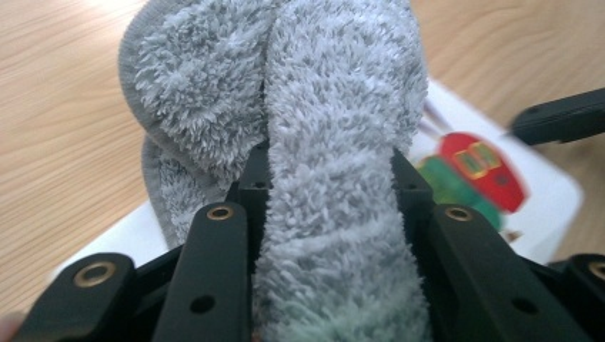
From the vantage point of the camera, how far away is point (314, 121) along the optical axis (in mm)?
79

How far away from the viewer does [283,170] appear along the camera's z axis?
0.078 m

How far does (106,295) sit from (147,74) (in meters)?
0.067

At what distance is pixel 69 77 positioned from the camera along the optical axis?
16.2 cm

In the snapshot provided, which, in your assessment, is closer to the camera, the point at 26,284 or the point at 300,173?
the point at 300,173

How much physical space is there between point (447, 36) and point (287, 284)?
0.630 ft

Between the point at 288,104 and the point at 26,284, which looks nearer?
the point at 288,104

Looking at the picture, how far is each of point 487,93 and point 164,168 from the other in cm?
17.2

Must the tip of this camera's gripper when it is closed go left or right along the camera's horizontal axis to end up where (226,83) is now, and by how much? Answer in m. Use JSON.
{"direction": "left", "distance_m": 0.034}

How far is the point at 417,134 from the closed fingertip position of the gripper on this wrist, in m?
0.059

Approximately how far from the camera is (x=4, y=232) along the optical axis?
0.127 meters

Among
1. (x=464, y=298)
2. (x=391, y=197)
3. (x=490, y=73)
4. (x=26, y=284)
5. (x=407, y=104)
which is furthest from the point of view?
(x=490, y=73)

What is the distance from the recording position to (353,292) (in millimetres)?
61

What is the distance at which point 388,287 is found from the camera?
0.205 ft

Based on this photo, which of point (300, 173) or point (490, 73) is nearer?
point (300, 173)

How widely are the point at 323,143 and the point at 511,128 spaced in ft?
0.404

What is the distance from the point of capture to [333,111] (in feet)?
0.260

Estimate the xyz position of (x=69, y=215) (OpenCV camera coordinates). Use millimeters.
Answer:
(-100, 19, 131)

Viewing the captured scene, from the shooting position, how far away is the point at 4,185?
0.443 ft

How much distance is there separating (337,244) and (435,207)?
0.093ft

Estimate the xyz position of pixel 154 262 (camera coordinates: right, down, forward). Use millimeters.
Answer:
(-33, 21, 70)

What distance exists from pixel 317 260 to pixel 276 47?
0.201ft

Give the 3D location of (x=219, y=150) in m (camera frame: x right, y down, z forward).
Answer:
(-0.028, -0.007, 0.102)

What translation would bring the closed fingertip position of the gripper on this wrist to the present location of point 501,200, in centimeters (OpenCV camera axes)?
(7.6, 0.5, 1.9)

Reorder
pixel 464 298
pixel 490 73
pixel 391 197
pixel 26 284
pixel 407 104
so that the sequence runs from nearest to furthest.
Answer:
pixel 464 298, pixel 391 197, pixel 407 104, pixel 26 284, pixel 490 73

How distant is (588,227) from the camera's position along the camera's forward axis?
0.467 ft

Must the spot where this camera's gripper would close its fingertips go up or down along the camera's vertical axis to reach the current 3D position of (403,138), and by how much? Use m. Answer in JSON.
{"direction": "up", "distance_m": 0.018}
